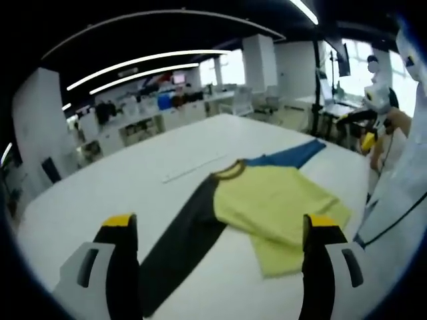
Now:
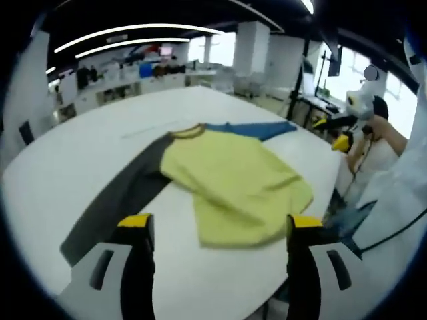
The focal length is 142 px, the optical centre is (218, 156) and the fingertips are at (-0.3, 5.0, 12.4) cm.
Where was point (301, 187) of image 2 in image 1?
[339, 209]
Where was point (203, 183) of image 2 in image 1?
[258, 223]
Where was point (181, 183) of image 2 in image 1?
[236, 225]
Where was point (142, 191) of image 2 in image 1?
[202, 240]
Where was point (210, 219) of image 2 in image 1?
[271, 255]
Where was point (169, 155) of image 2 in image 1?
[219, 199]
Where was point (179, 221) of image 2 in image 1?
[242, 261]
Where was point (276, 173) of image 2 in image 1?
[317, 200]
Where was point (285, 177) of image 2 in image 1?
[325, 203]
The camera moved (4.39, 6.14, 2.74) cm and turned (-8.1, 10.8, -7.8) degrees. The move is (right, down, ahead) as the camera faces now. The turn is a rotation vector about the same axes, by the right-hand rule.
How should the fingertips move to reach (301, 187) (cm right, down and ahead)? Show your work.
In image 1: (339, 209)
Lens distortion: too large to triangulate
Depth ≈ 29.9 cm
Right of the camera ≈ 20.1 cm
Down from the camera ≈ 7.7 cm
Offset = (right, down, depth) - fingertips = (20.1, 7.7, 29.9) - (-0.3, 5.0, 12.4) = (20.4, 2.7, 17.5) cm
Between the fingers? no
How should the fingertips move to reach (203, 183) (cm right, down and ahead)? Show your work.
In image 1: (258, 223)
Lens distortion: too large to triangulate
Depth ≈ 27.9 cm
Right of the camera ≈ -3.0 cm
Down from the camera ≈ 5.5 cm
Offset = (right, down, depth) - fingertips = (-3.0, 5.5, 27.9) - (-0.3, 5.0, 12.4) = (-2.7, 0.5, 15.5) cm
Between the fingers? no
